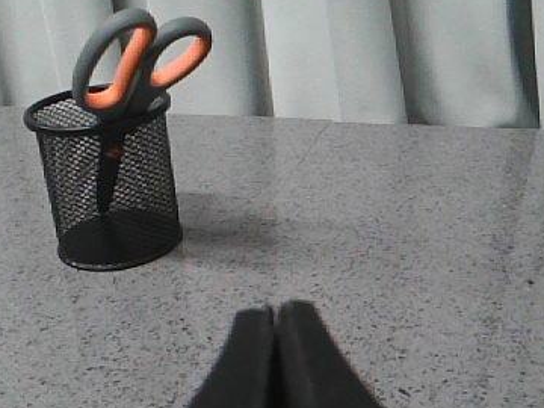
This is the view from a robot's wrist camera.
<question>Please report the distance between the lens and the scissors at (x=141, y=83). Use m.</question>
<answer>0.416 meters</answer>
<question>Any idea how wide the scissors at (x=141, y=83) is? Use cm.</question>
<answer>7.1 centimeters</answer>
